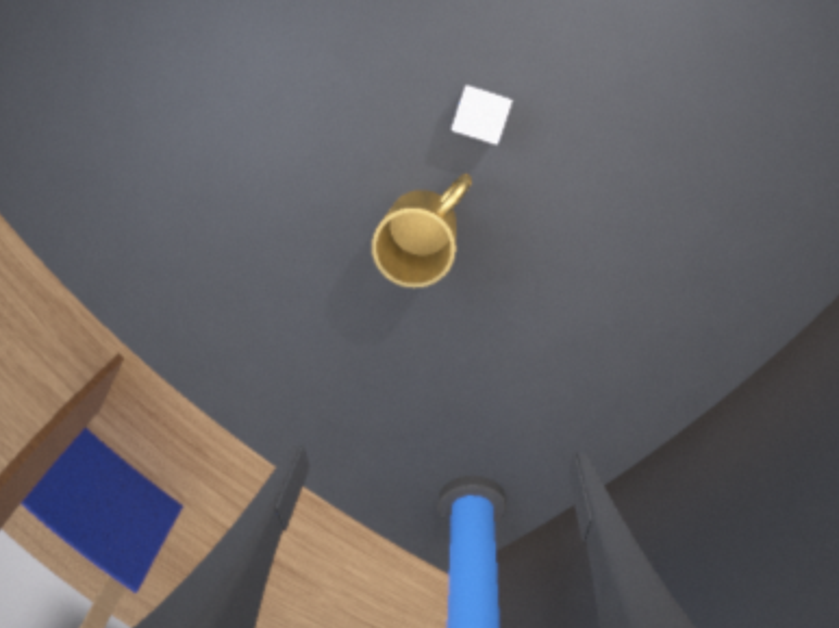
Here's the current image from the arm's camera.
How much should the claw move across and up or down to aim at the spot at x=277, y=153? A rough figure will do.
17 centimetres to the left, then 8 centimetres up.

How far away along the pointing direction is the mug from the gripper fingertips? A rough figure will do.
31 centimetres.

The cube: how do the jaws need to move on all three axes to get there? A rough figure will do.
2 centimetres to the right, then 11 centimetres up, then 28 centimetres forward.

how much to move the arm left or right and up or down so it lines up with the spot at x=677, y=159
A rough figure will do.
21 centimetres to the right, then 8 centimetres up.

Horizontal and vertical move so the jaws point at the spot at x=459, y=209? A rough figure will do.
0 centimetres to the right, then 2 centimetres up.

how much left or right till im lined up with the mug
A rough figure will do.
4 centimetres to the left.

